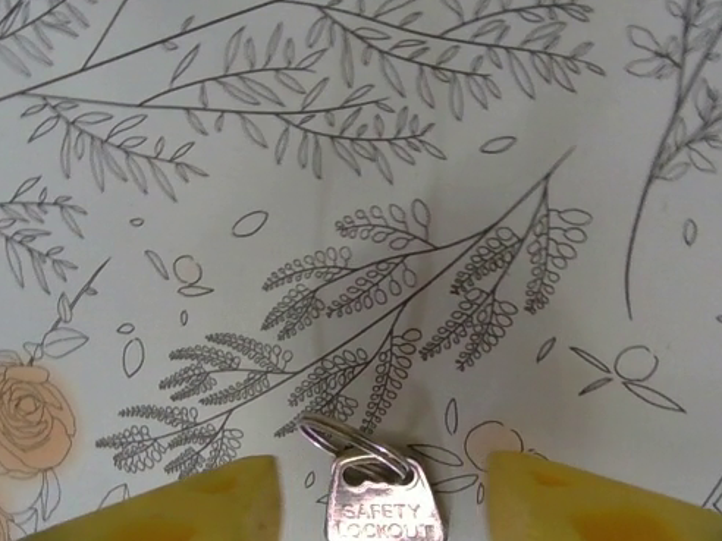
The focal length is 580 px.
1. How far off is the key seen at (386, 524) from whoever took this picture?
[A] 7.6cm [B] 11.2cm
B
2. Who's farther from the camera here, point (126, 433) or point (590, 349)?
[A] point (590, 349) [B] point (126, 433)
B
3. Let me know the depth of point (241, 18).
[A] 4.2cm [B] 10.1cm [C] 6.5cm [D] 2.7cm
B
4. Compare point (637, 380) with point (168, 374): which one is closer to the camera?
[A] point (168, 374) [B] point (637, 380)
B
